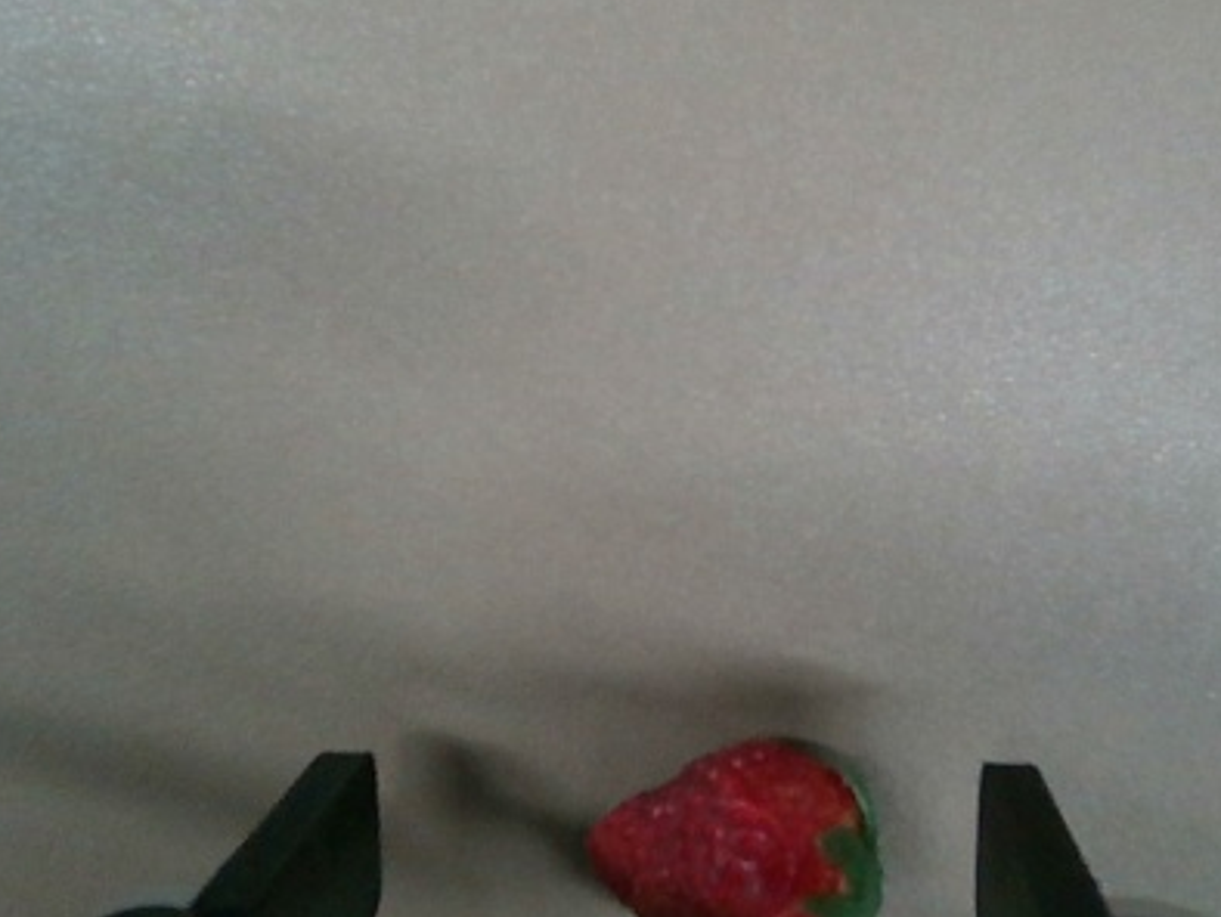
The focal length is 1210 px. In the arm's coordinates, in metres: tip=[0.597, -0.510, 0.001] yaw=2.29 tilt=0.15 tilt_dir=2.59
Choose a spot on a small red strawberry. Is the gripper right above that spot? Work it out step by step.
Small red strawberry: at (748, 859)
Spot straight below the gripper: (678, 845)
Gap right in the image ~ 0.008 m
Gap up in the image ~ 0.004 m
Image right, in the arm's axes = (cos(yaw), sin(yaw)) = (cos(2.29), sin(2.29)) = (-0.659, 0.752)
Image up, in the arm's axes = (-sin(yaw), cos(yaw)) = (-0.752, -0.659)
Move = gap right * image right + gap up * image up = 0.008 * (-0.659, 0.752) + 0.004 * (-0.752, -0.659) = (-0.008, 0.003) m
New position = tip + move = (0.597, -0.510) + (-0.008, 0.003) = (0.589, -0.507) m
Distance to move = sqrt((-0.008)**2 + 0.003**2) = 0.009 m
Lined up (within 0.02 m)? 0.009 < 0.02, so yes
